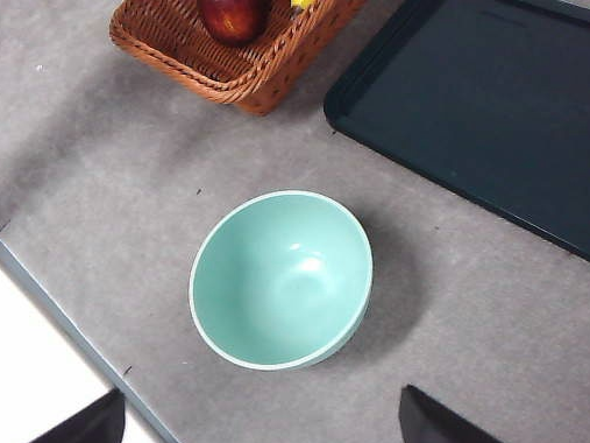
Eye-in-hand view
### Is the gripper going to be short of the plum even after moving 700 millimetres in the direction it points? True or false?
false

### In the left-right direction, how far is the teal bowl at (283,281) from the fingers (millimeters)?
right by 15 millimetres

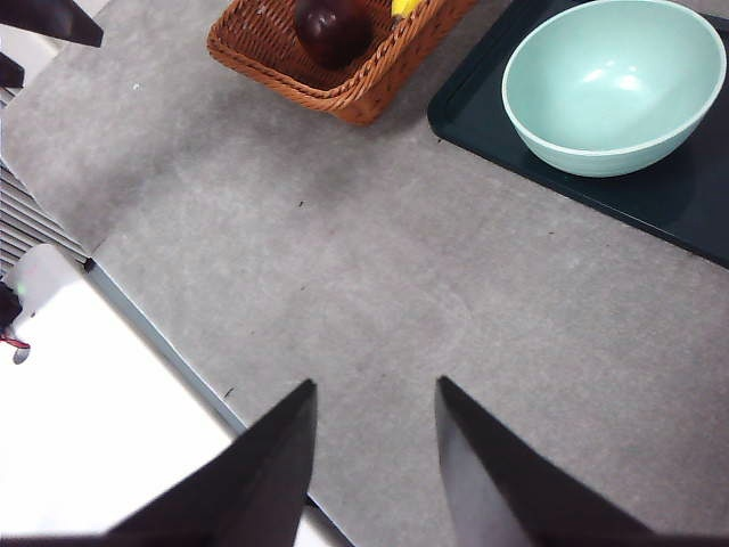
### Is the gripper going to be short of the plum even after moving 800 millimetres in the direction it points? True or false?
false

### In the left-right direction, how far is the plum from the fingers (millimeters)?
left by 34 millimetres

